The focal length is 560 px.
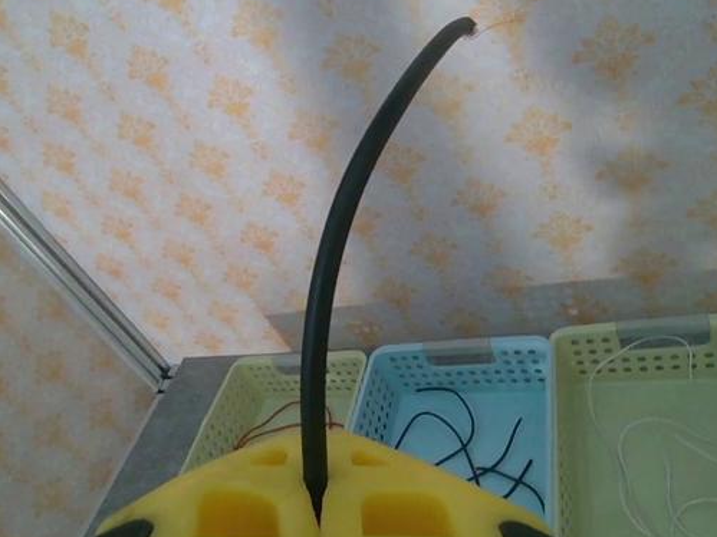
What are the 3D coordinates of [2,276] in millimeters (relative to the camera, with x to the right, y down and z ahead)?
(-515, 12, 778)

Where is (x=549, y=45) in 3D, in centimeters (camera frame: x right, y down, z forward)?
(16.0, -18.7, 47.1)

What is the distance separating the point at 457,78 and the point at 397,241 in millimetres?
217

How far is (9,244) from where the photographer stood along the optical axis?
79.1cm

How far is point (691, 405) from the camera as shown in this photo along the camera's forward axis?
0.579 meters

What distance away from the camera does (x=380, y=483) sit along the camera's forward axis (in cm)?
7.4

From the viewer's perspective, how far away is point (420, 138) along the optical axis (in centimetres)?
56.3

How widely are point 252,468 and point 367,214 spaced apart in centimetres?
58.1

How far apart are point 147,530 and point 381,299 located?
2.251 ft

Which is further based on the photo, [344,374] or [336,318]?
[336,318]

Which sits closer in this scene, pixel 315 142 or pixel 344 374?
pixel 315 142

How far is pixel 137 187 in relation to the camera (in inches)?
27.94

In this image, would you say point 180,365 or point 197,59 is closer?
point 197,59

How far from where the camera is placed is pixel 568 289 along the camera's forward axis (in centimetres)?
65.5

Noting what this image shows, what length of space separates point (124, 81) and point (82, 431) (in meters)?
0.567

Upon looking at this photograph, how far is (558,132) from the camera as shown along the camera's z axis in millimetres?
524

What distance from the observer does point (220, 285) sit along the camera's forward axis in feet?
2.663
